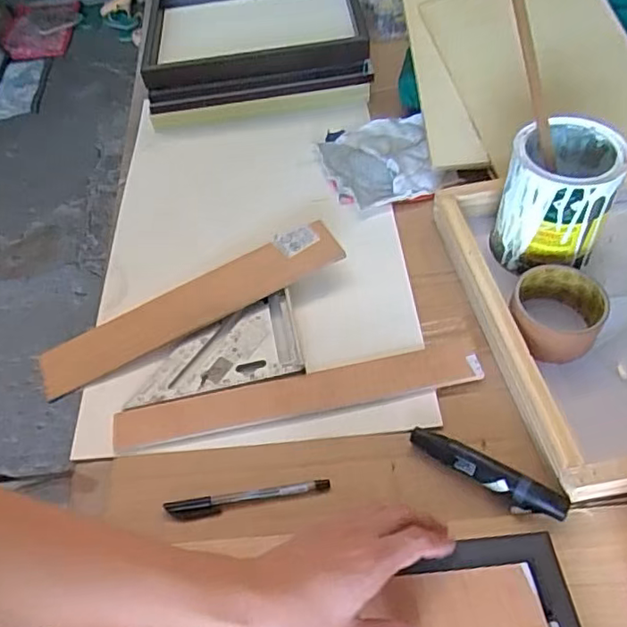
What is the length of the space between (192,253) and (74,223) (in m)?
1.381

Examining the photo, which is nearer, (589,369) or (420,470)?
(420,470)

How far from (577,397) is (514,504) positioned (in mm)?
143

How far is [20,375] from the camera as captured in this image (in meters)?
1.562

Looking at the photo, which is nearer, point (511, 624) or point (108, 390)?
point (511, 624)

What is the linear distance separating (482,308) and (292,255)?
210mm

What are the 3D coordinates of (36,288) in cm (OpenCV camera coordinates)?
(-83.1, -7.4, 174.0)

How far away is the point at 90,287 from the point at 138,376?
121.8 cm

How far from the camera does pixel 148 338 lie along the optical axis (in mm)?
621

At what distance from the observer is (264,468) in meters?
0.539

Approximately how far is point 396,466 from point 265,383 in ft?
0.479

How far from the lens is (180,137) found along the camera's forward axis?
2.871ft

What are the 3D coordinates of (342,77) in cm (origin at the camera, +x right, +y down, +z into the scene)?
(4.2, -34.0, 84.7)

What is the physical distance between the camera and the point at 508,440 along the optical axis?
53.5 centimetres

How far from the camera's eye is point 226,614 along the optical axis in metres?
0.356

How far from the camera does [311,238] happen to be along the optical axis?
2.186 feet

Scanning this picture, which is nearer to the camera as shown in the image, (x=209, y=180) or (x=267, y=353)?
(x=267, y=353)

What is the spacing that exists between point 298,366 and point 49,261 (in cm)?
147.9

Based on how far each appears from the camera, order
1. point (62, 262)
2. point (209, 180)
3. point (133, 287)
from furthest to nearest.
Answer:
point (62, 262) > point (209, 180) > point (133, 287)

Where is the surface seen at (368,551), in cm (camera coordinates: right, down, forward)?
(3.6, 15.6, 39.4)

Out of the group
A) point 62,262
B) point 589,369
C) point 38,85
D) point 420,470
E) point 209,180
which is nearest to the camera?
point 420,470

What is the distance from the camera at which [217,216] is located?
74.5cm

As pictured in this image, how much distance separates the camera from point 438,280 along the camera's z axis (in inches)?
26.12
